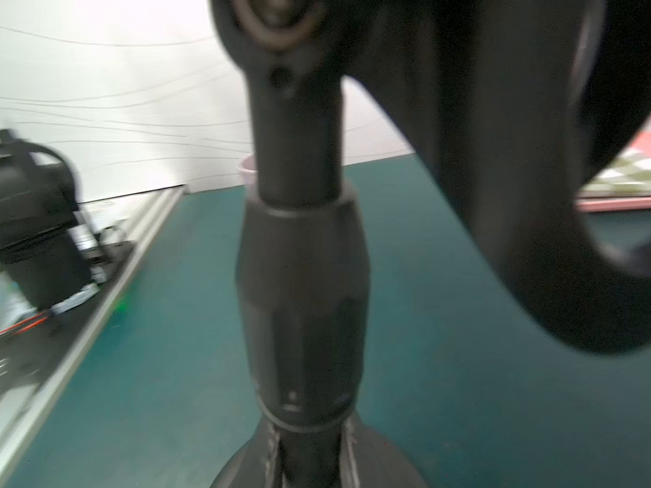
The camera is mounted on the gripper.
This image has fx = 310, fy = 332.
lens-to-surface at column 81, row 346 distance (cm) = 25
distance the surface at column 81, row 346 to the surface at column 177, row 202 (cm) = 32
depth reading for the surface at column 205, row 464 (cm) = 17
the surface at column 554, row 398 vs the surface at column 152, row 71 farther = surface at column 152, row 71
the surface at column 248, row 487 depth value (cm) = 7
